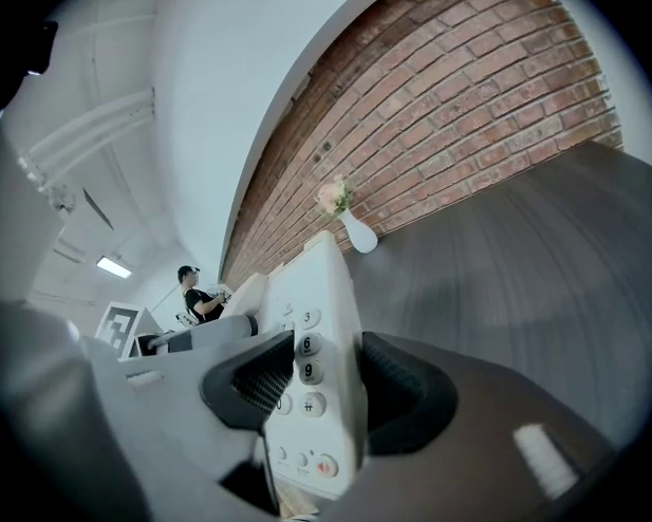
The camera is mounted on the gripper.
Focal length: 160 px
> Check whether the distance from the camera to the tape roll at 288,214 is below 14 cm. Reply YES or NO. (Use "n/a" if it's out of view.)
n/a
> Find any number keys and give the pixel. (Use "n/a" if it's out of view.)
306,371
